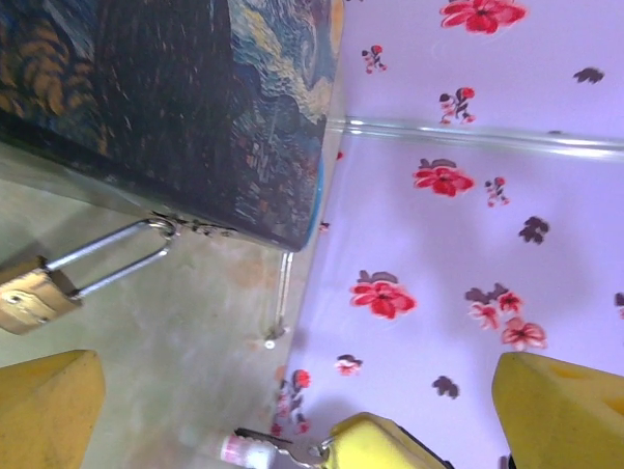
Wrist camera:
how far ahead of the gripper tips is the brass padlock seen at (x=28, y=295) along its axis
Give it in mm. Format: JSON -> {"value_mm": 45}
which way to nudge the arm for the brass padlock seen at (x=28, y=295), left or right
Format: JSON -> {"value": "left"}
